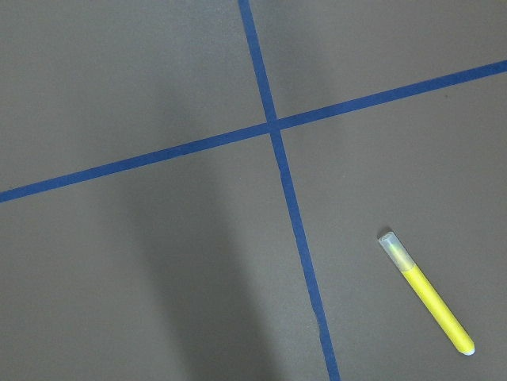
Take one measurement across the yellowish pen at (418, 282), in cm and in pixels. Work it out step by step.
Real size: about 14.1 cm
Endpoints: (384, 235), (471, 354)
Size in pixels = sqrt((471 - 384)^2 + (354 - 235)^2) = 147 px
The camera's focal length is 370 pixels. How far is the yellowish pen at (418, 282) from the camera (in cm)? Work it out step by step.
Depth = focal length * real size / size in pixels = 370 * 14.1 / 147 = 35.5 cm
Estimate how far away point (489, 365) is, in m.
0.350
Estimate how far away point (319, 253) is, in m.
0.353
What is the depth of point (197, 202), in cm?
35.6
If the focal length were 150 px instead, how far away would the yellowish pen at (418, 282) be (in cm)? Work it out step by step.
Depth = focal length * real size / size in pixels = 150 * 14.1 / 147 = 14.4 cm
